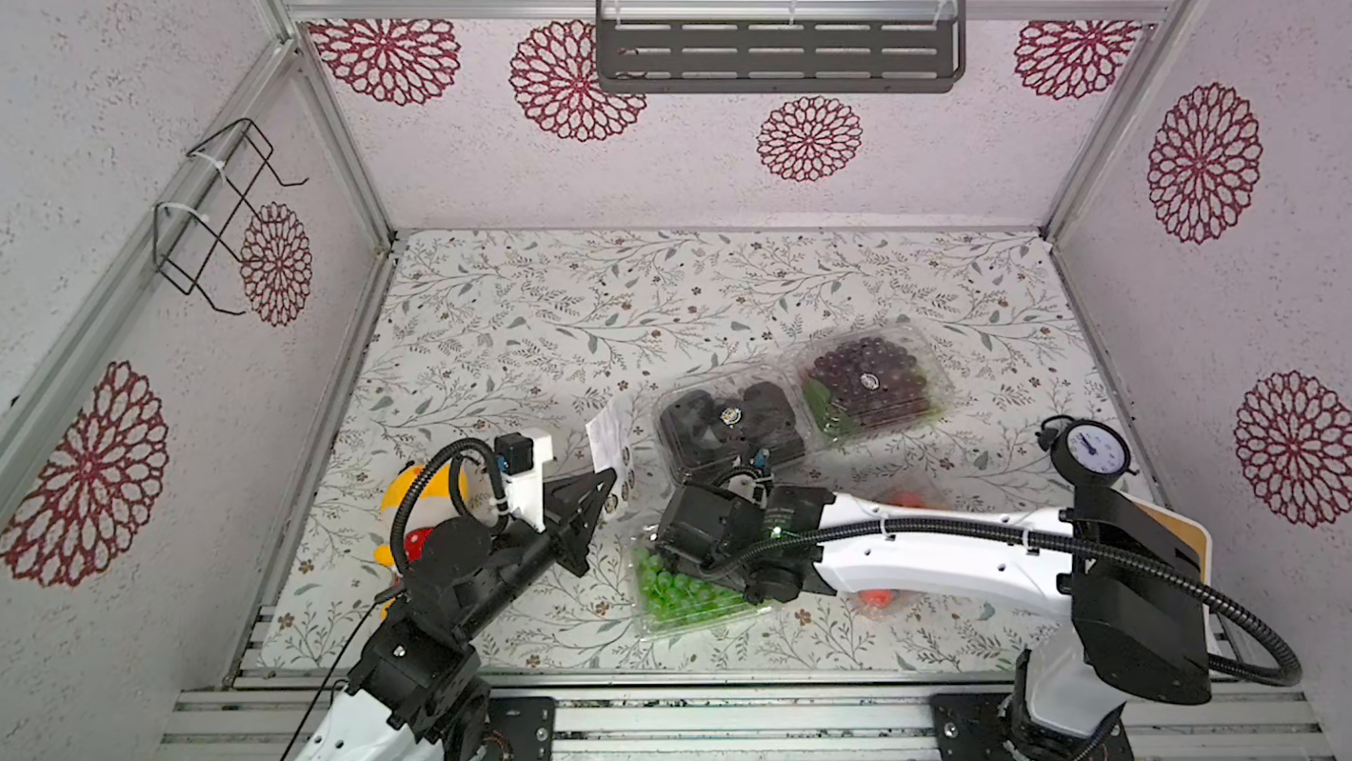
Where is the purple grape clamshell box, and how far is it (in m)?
(861, 387), 0.943 m
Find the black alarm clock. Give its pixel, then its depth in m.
(1087, 454), 0.942 m
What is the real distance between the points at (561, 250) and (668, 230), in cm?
19.0
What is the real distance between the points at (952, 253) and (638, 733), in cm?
87.4
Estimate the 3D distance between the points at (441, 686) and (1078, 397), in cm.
91.0
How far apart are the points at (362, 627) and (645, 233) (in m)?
0.759
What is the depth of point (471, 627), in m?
0.624
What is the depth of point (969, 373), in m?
1.060
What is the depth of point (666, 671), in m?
0.801
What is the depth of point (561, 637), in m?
0.823
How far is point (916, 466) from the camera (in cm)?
96.4
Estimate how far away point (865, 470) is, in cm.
95.4
